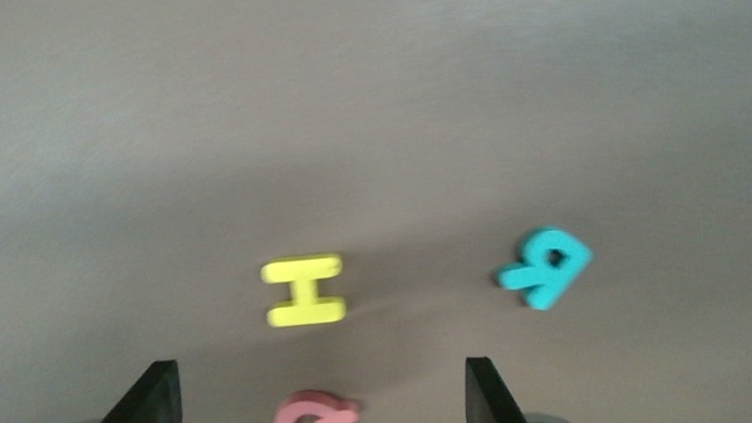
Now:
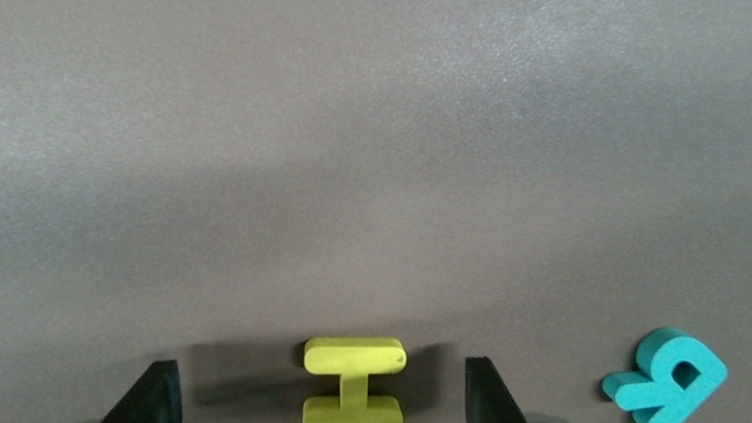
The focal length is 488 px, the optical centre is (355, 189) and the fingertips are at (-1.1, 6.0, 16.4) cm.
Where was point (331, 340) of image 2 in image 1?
[286, 257]
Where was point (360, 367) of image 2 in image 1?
[308, 274]
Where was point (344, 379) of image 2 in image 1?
[296, 284]
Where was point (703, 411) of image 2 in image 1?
[575, 284]
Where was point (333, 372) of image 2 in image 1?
[287, 279]
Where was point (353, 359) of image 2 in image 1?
[302, 269]
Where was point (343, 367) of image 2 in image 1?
[295, 275]
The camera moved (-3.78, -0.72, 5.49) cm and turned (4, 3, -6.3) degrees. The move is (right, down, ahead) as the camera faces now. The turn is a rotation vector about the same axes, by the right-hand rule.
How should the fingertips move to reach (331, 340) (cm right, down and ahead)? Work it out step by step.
Match in image 1: (286, 257)
Lens distortion: small
Corrected for the turn = (286, 257) rotated by (-4, -3, 6.3) degrees = (250, 283)
Shift in x = 250 - 331 = -81 px
Pixels from centre = 250 - 355 = -105 px
Depth = (focal length * move right - pixels from centre * move ahead) / shift = (488 * (-3.78) - (-105) * 5.49) / (-81) = (-1844.64 - (-576.45)) / (-81) = -1268.19 / (-81) = 15.7 cm
Right of the camera = (x - centre x) * depth / focal length = (331 - 355) * 15.7 / 488 = -0.8 cm
Down from the camera = (y - centre y) * depth / focal length = (340 - 189) * 15.7 / 488 = 4.9 cm
Offset = (right, down, depth) - fingertips = (-0.8, 4.9, 15.7) - (-1.1, 6.0, 16.4) = (0.3, -1.1, -0.7) cm
Would the fingertips close on that exact spot? maybe
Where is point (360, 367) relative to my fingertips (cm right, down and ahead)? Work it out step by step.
Match in image 1: (308, 274)
Lens distortion: small
Corrected for the turn = (308, 274) rotated by (-4, -3, 6.3) degrees = (270, 303)
Shift in x = 270 - 360 = -90 px
Pixels from centre = 270 - 355 = -85 px
Depth = (focal length * move right - pixels from centre * move ahead) / shift = (488 * (-3.78) - (-85) * 5.49) / (-90) = (-1844.64 - (-466.65)) / (-90) = -1377.99 / (-90) = 15.3 cm
Right of the camera = (x - centre x) * depth / focal length = (360 - 355) * 15.3 / 488 = 0.2 cm
Down from the camera = (y - centre y) * depth / focal length = (367 - 189) * 15.3 / 488 = 5.6 cm
Offset = (right, down, depth) - fingertips = (0.2, 5.6, 15.3) - (-1.1, 6.0, 16.4) = (1.3, -0.4, -1.1) cm
Would the fingertips close on that exact spot? yes
